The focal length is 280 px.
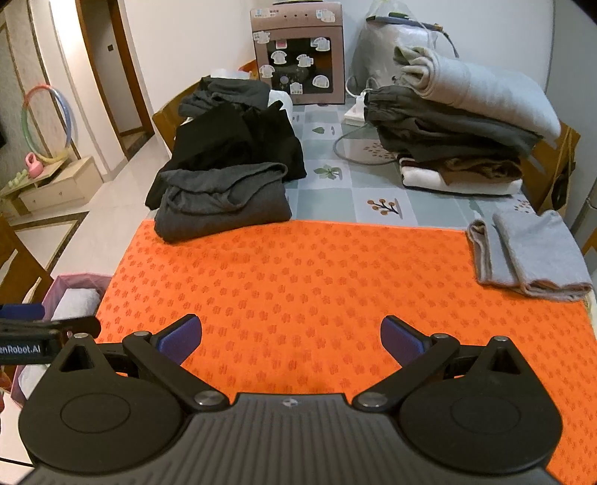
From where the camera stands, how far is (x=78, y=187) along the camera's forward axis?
6.444 feet

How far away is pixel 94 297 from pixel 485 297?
810 mm

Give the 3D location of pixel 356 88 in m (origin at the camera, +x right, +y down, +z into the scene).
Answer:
(0.213, -0.535, 0.790)

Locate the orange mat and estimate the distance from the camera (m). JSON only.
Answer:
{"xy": [298, 269], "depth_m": 0.376}

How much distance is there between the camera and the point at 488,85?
0.278 metres

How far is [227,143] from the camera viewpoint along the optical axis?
16.74 inches

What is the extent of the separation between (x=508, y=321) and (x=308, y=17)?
86.8 cm

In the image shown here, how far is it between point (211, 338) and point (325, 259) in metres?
0.185

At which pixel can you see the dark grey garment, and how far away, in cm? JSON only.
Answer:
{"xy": [224, 198], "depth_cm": 39.7}

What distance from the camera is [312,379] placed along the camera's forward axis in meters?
0.275

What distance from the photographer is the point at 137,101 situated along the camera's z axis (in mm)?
2814

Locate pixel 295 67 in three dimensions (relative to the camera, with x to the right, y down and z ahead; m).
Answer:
(0.009, -0.567, 0.726)

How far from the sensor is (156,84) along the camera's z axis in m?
0.958

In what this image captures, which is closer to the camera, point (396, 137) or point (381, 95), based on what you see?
point (381, 95)

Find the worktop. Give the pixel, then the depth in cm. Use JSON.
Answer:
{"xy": [335, 194], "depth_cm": 48.2}

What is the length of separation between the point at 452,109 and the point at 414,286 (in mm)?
279

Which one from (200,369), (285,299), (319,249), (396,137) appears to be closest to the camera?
(200,369)

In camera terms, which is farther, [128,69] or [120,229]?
[128,69]

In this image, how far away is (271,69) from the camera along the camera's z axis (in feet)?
2.417

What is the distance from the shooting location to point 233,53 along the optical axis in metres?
0.862
